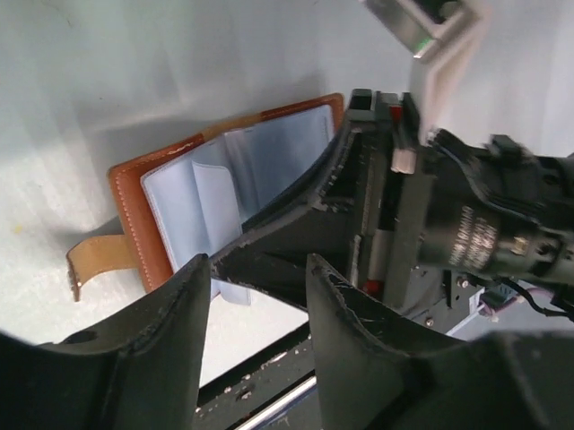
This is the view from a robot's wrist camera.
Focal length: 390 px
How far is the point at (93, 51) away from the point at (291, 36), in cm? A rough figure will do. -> Roughly 11 cm in a straight line.
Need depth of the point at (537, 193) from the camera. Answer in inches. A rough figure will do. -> Roughly 6 in.
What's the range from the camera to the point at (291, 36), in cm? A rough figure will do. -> It's roughly 23 cm from the lens.
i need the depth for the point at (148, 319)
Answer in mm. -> Estimated at 83 mm.
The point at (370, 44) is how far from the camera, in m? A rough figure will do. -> Roughly 0.26 m from the viewpoint.
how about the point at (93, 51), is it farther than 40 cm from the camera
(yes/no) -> no
